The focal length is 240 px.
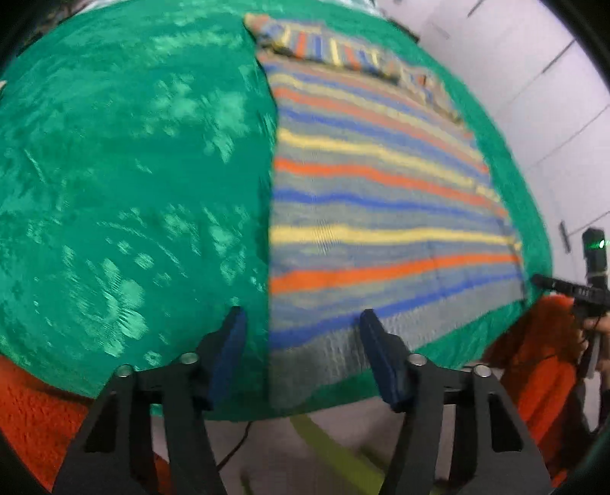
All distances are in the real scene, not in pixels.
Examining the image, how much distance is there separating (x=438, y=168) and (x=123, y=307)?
0.31 m

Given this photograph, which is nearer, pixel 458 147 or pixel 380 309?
pixel 380 309

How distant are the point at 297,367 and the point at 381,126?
23.4cm

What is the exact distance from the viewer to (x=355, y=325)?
13.8cm

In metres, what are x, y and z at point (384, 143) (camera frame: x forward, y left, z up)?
(0.201, -0.080, 0.104)

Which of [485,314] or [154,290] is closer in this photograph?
[154,290]

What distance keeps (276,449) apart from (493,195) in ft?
3.02

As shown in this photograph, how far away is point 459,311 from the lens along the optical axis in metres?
0.17

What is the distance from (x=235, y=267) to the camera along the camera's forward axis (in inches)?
5.15

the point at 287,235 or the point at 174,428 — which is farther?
the point at 287,235

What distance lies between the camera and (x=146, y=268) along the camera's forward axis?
0.368 ft

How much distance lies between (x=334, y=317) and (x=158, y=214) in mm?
125

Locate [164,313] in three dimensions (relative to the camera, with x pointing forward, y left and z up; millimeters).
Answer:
(109, 74, -34)

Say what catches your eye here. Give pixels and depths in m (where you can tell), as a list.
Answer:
- yellow-green strip (327, 446)
- person (34, 411)
- knitted garment (381, 213): 0.170 m
- green patterned table cover (133, 190): 0.123 m

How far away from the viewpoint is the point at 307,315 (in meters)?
0.13

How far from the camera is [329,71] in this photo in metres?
0.23

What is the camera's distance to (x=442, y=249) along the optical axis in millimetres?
183

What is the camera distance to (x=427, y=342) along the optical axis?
152mm
